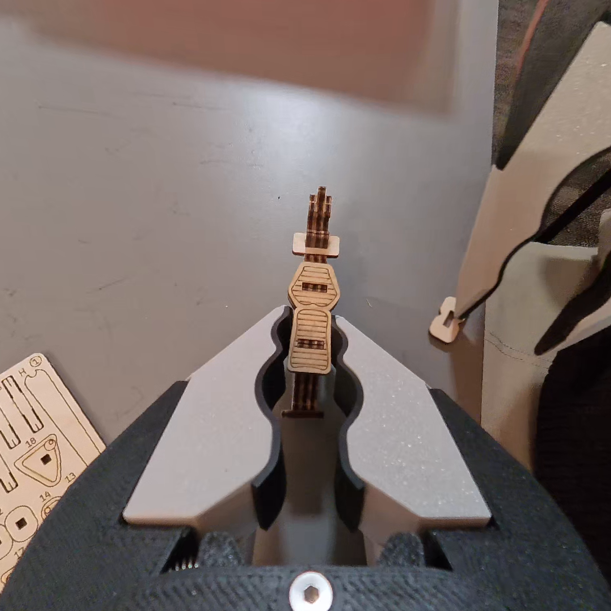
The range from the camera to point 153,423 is 8.1 cm.
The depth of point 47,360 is 15.6 cm.
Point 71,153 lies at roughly 20.6 cm from the camera.
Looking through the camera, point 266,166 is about 20.9 cm away.
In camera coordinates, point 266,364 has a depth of 10.1 cm.
